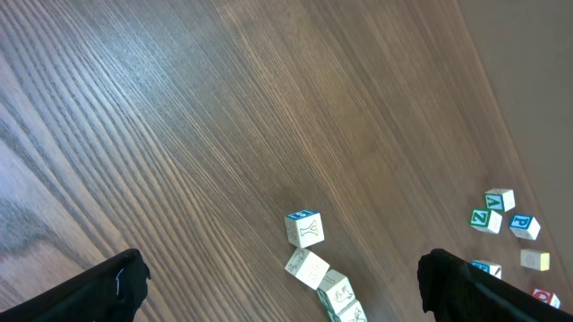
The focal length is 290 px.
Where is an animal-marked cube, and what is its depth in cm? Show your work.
Pixel: (305, 233)
Edges: (301, 210), (307, 246)
Size in pixels = √((307 − 301)² + (246 − 210)²) = 36 px
Real size ≈ 3.8 cm
Distance = focal length × real size / size in pixels = 290 × 3.8 / 36 = 30.6 cm
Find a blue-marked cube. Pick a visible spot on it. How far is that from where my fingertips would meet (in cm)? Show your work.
Where the fingertips would meet: pixel (284, 264), depth ≈ 9.5 cm
Blue-marked cube: pixel (524, 224), depth ≈ 49.5 cm
Ahead = object depth − fingertip depth = 49.5 − 9.5 = 40.0 cm
Right of the fingertips ≈ 41.0 cm
Down from the fingertips ≈ 7.5 cm
Straight-line distance = √(ahead² + right² + down²) = √(40.0² + 41.0² + 7.5²) = 57.8 cm
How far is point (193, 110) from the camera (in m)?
0.282
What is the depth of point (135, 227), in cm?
25.8
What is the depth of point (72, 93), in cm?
24.0
